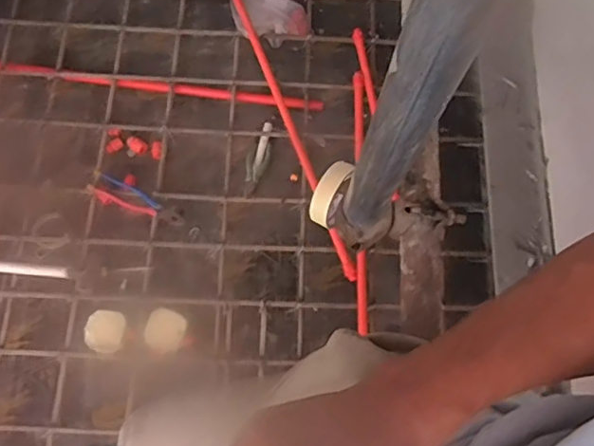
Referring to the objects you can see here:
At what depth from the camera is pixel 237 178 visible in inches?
57.39

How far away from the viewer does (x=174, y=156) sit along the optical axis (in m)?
1.477

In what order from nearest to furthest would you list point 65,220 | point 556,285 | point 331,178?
point 556,285, point 331,178, point 65,220

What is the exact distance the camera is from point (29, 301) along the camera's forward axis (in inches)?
53.38

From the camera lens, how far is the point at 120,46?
5.016ft

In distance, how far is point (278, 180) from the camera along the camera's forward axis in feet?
4.694

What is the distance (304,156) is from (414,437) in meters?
1.142

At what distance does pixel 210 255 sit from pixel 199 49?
0.560 metres

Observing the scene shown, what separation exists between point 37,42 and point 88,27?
0.476 ft

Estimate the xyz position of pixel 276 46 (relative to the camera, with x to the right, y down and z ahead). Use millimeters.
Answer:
(-56, -483, 1548)

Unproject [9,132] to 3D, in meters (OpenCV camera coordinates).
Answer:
(-0.717, -0.227, 1.426)

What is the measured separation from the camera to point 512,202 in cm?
132.4

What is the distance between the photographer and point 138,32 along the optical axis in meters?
1.522

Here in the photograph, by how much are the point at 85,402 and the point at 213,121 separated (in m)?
0.751

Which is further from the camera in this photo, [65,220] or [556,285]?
[65,220]

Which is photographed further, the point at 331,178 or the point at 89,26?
the point at 89,26

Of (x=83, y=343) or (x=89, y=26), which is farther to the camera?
(x=89, y=26)

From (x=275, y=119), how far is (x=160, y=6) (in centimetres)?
47.3

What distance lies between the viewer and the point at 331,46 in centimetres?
152.5

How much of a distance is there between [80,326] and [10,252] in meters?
0.252

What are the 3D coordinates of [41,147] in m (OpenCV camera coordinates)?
(-0.641, -0.189, 1.429)

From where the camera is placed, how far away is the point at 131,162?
4.753ft

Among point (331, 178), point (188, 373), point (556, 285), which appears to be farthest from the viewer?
point (188, 373)
